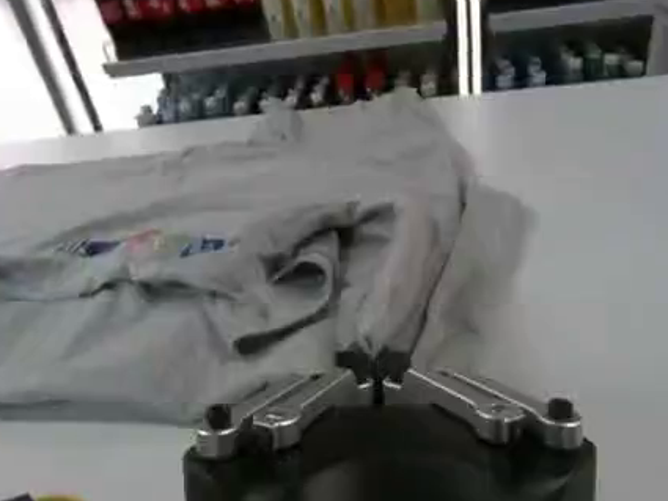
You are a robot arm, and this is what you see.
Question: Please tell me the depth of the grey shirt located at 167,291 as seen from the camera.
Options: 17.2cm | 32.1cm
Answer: 32.1cm

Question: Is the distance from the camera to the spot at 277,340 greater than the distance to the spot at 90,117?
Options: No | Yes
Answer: No

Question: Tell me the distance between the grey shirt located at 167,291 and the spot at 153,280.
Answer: 1.1cm.

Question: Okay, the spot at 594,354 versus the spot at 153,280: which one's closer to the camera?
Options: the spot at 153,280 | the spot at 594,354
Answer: the spot at 594,354

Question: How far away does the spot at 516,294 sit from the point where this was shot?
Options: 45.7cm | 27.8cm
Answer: 27.8cm

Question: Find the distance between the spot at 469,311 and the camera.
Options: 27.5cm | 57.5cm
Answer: 27.5cm

